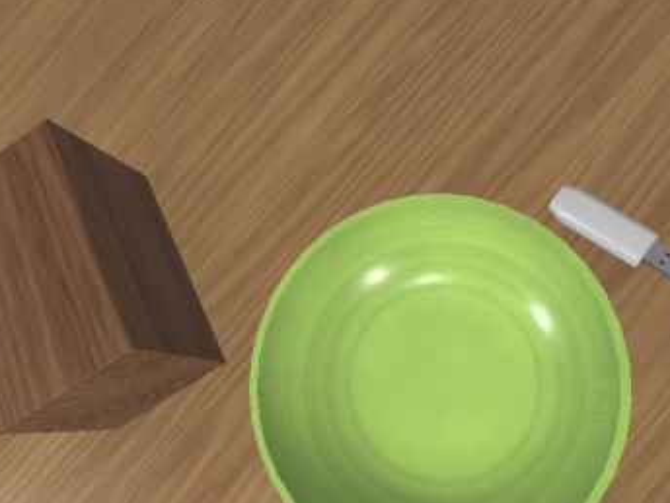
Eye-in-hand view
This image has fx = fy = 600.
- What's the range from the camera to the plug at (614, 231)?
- 213 mm.
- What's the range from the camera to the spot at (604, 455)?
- 178 mm.
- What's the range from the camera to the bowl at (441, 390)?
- 227 mm.
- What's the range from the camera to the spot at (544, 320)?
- 214 mm.
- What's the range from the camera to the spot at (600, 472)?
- 174 mm.
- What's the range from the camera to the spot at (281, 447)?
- 218 mm.
